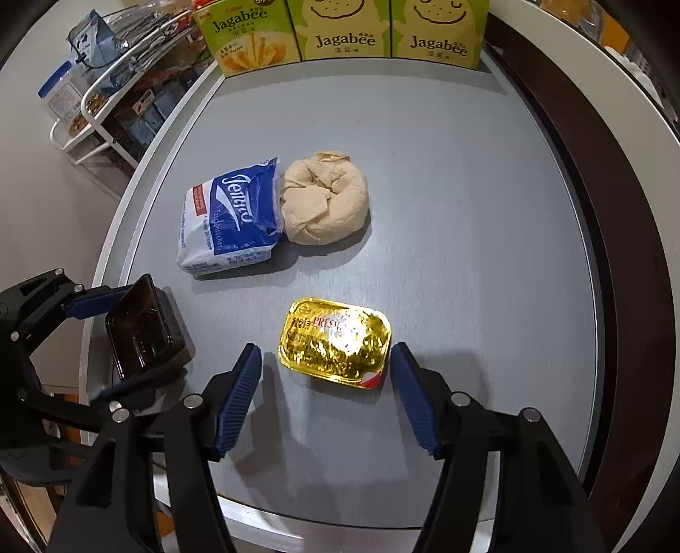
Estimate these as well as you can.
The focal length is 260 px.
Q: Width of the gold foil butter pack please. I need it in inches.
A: 1.3
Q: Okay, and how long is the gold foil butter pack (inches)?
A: 1.9
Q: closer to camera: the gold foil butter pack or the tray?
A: gold foil butter pack
